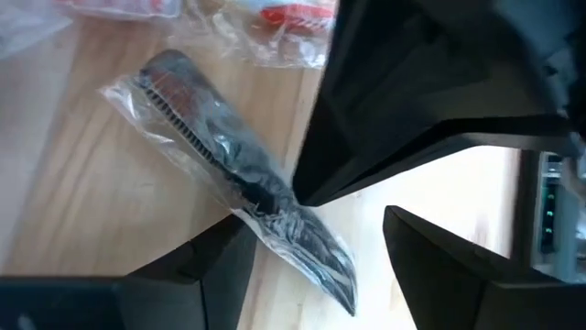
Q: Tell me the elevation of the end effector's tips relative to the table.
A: Roughly 0.023 m
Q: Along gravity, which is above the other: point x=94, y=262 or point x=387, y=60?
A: Point x=387, y=60
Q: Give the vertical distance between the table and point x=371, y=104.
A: Roughly 0.054 m
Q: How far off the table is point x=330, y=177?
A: Roughly 0.038 m
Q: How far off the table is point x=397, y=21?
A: Roughly 0.061 m
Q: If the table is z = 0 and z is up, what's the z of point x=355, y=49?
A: Roughly 0.049 m
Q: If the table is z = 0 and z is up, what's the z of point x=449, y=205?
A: Roughly 0.000 m
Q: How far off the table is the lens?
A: Roughly 0.101 m
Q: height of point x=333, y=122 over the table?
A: Roughly 0.040 m
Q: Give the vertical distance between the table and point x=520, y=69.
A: Roughly 0.086 m
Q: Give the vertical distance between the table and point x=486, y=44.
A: Roughly 0.083 m
